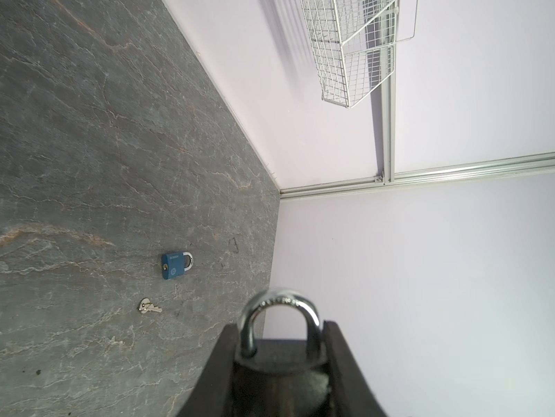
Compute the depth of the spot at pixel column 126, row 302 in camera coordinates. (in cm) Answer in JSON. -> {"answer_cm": 32.3}
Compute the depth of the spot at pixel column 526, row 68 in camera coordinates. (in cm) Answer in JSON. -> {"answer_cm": 48.3}
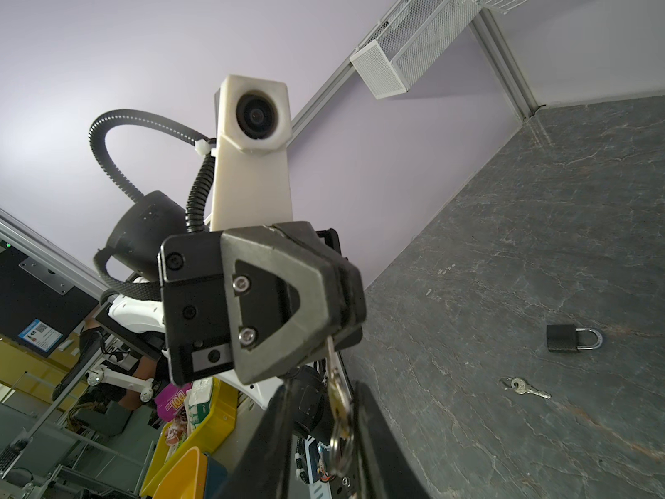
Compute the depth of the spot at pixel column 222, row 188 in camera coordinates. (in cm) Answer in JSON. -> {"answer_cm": 14.6}
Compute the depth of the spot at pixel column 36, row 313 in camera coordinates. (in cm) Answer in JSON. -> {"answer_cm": 65.6}
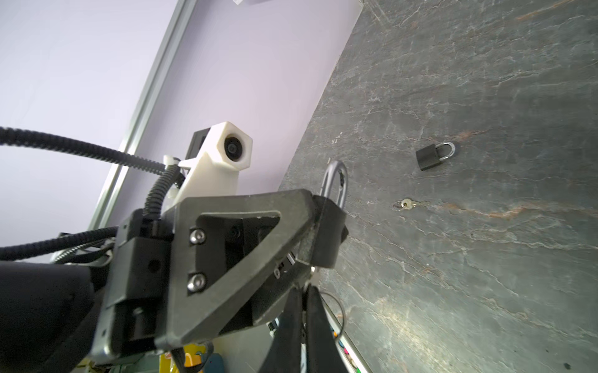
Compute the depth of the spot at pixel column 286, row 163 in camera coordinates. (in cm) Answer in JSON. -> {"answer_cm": 68.8}
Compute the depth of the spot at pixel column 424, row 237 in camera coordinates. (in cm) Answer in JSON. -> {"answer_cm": 30.2}
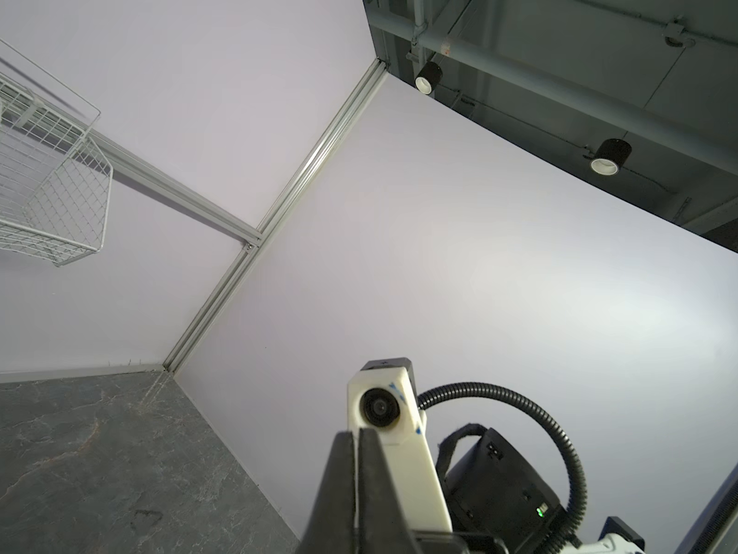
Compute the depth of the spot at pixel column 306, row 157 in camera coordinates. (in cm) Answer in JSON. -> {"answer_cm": 82.2}
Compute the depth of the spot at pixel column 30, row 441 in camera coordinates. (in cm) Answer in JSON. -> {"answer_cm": 42.1}
